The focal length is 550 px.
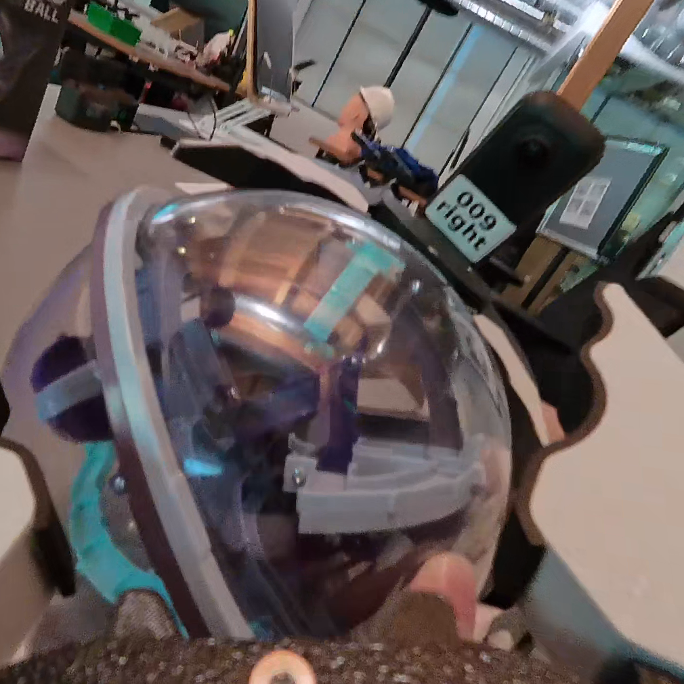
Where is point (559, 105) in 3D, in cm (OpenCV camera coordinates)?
(9.3, -10.5, 24.6)

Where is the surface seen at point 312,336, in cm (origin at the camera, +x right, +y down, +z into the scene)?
(-0.8, -0.2, 13.2)

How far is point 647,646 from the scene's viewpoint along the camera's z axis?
0.205ft

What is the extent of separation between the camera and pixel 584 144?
246mm

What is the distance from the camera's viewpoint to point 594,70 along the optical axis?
3.582 meters

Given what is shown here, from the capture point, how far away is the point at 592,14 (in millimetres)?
4913

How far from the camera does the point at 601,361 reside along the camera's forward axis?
10.3 centimetres

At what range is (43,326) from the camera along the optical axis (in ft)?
0.448

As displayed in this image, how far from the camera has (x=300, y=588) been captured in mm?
115

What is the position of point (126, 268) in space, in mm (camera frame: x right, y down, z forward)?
(-49, -17, 117)

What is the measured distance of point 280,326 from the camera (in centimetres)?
12.9

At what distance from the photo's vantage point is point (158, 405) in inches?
4.07
